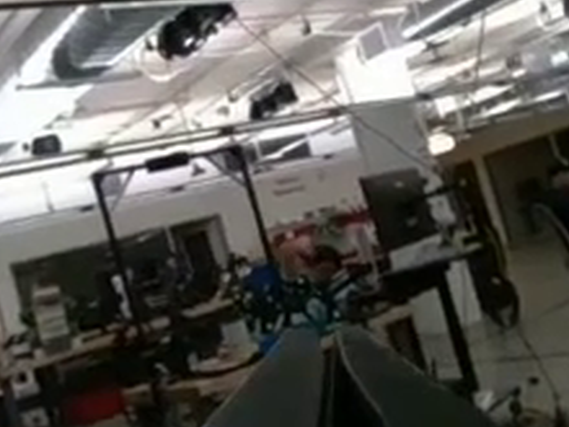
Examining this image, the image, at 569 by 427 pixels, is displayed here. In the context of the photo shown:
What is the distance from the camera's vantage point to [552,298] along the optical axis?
5413mm

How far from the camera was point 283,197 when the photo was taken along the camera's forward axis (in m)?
5.46

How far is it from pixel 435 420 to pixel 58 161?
5625 mm

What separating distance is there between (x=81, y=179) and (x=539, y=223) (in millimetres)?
3013

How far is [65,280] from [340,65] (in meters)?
2.30

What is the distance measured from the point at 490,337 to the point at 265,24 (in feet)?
8.29

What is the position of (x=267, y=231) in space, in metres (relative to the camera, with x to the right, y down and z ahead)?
(-0.111, 0.118, 5.363)

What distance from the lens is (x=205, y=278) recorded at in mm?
5323

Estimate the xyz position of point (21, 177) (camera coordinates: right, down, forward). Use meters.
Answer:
(-1.733, -0.237, 5.486)

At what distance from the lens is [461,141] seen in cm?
555.6

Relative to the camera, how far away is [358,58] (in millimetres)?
5632

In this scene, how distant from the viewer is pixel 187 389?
3.57 meters

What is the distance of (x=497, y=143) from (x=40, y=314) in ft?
10.46

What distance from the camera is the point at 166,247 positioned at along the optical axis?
5.31 meters

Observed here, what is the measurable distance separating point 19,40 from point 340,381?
4.46 meters

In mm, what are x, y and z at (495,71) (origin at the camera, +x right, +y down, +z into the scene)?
(1390, -939, 5596)

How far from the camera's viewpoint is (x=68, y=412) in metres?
5.32

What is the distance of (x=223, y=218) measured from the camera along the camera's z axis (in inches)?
213.71
